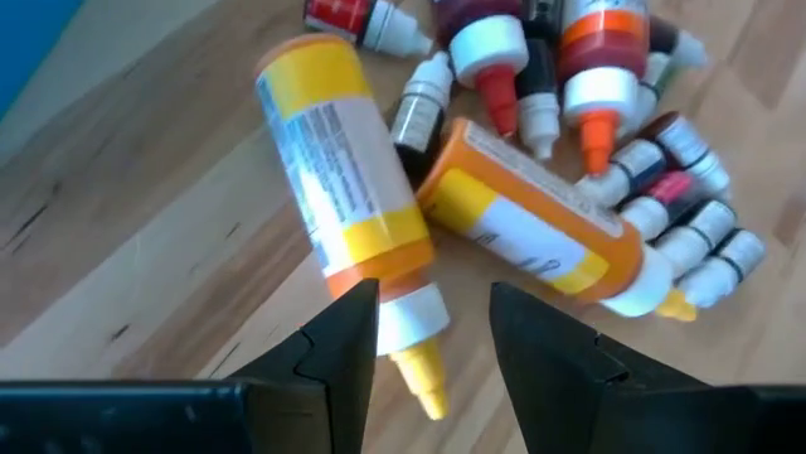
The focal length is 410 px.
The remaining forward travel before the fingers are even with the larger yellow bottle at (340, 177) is 17 mm.
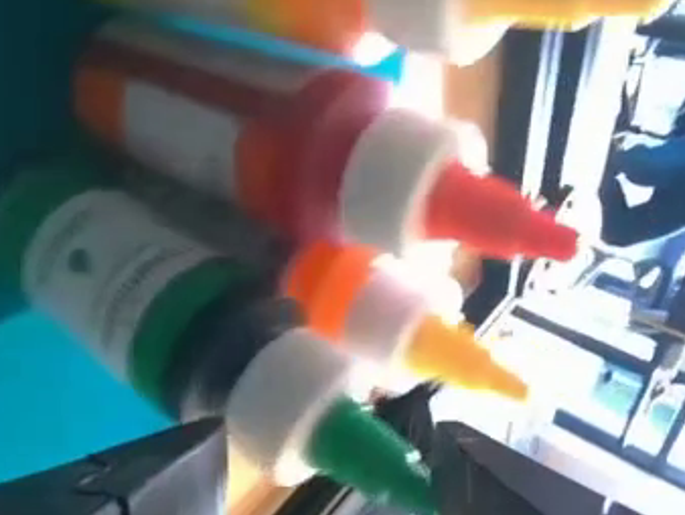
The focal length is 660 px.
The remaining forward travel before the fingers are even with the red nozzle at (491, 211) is 22 mm.
